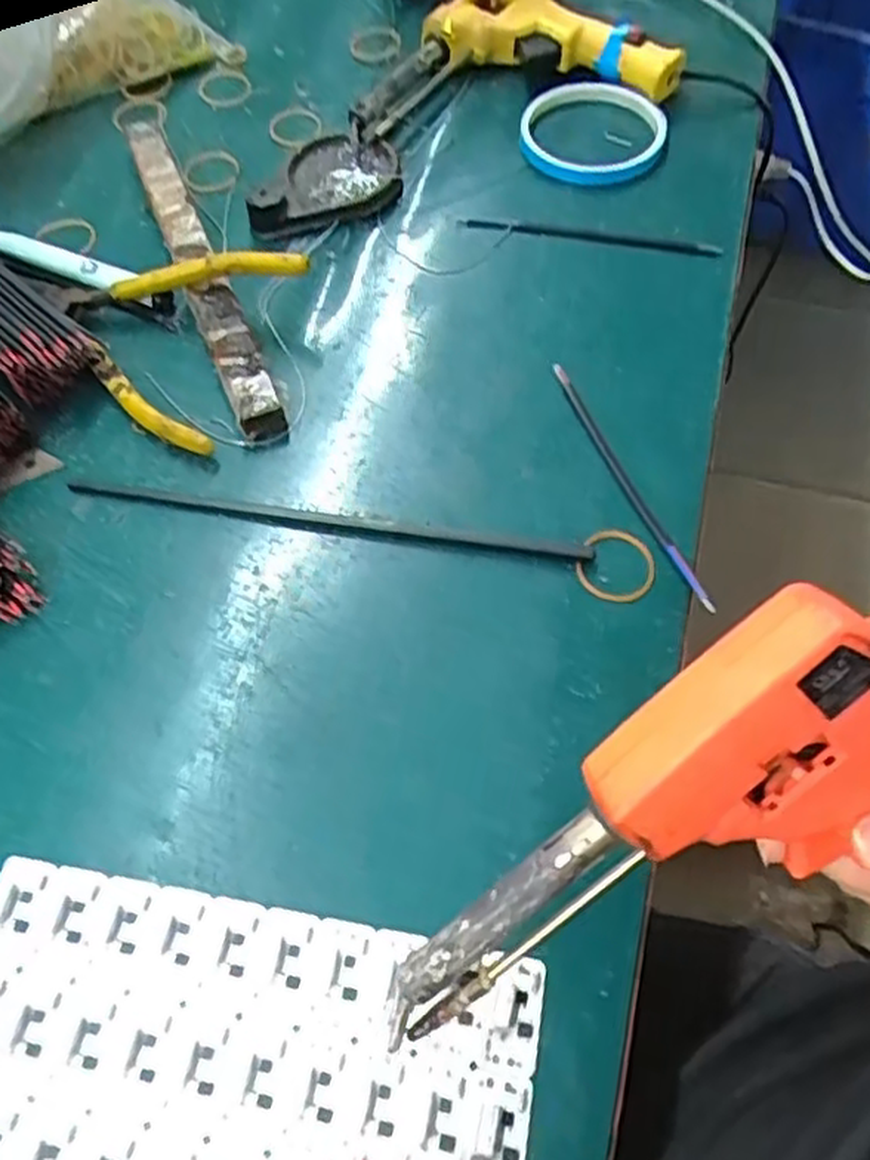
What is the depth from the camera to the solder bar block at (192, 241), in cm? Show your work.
Edges: (134, 123), (271, 441)
Physical span across the line of sight ≈ 18.1 cm
Span in the image = √((271 - 134)² + (441 - 123)²) = 346 px
Focal length ≈ 850 px
Distance from the camera = focal length × physical span / span in the image = 850 × 18.1 / 346 = 44.5 cm
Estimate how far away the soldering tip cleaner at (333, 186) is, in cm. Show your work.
Edges: (245, 204), (400, 163)
Physical span across the line of sight ≈ 8.9 cm
Span in the image = √((400 - 245)² + (204 - 163)²) = 160 px
Distance from the camera = focal length × physical span / span in the image = 850 × 8.9 / 160 = 47.3 cm
